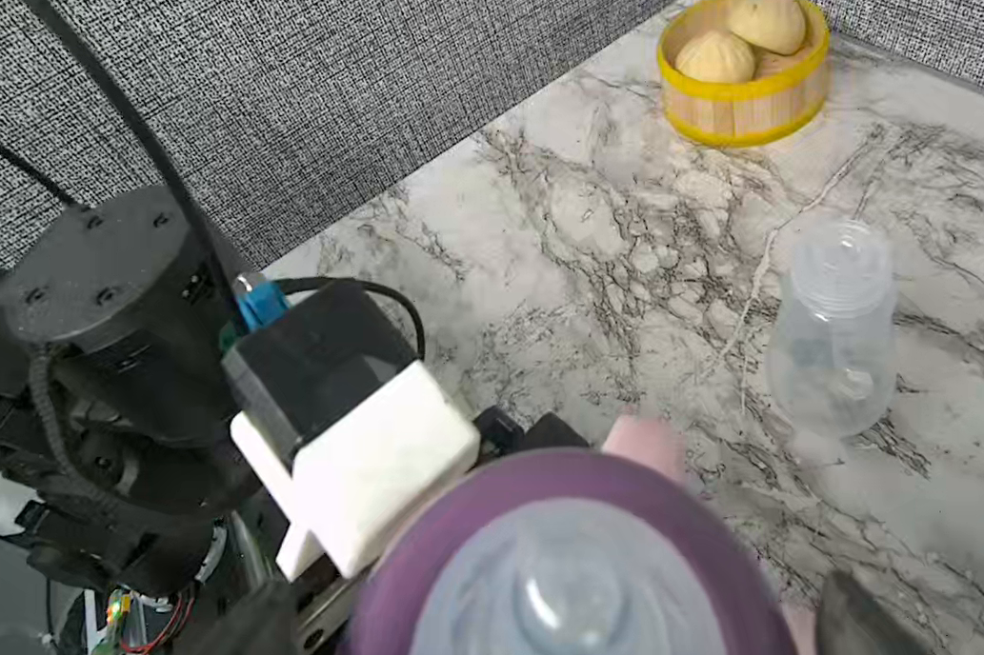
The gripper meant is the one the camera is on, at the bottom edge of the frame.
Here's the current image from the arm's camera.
Q: What is the distance that the fingertips are from the purple nipple collar at (388, 590) (millimeters)? Number only.
A: 26
Q: Does the bare bottle at (835, 331) lie left or right of the jaws?
A: right
Q: I need the approach-axis distance from the fingertips to the bare bottle at (835, 331). In millimeters, please. Number only.
A: 235
